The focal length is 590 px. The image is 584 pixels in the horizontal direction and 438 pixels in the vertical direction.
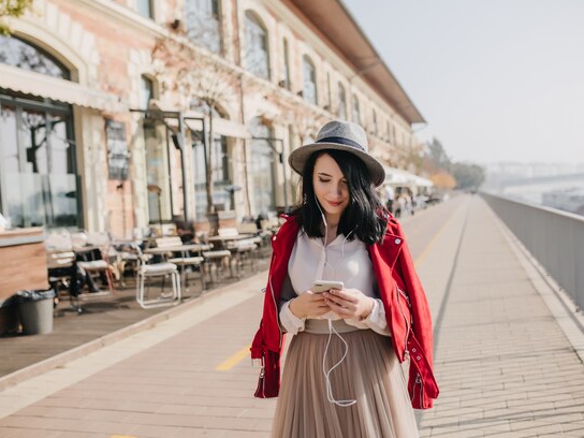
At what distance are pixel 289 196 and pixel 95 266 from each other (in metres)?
17.6

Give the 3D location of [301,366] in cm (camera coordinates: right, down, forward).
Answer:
(4, 58, 232)

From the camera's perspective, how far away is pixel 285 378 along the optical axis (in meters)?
2.37

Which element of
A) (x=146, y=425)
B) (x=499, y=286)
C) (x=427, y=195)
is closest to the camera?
(x=146, y=425)

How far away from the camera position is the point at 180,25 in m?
17.1

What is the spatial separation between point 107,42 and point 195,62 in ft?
10.4

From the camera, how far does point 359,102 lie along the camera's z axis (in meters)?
42.6

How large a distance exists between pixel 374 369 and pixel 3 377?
4322mm

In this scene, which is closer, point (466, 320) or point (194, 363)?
point (194, 363)

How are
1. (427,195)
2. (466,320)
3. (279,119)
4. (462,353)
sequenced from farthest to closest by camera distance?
(427,195)
(279,119)
(466,320)
(462,353)

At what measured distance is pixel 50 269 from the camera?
9753 millimetres

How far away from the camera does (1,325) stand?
709cm

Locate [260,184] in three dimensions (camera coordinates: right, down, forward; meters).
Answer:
(-1.33, -1.47, 24.81)

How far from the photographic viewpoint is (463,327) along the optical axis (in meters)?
6.90

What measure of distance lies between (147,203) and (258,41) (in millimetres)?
11494

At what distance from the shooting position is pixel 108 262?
1136cm

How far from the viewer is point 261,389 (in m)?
2.54

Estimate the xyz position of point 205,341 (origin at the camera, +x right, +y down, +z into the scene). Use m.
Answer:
(-1.00, 1.43, 6.85)

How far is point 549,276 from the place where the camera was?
415 inches

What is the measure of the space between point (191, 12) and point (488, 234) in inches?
501

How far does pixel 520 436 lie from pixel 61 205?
11415 mm

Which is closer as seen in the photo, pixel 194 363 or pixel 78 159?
pixel 194 363

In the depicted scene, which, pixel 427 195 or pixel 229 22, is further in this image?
pixel 427 195
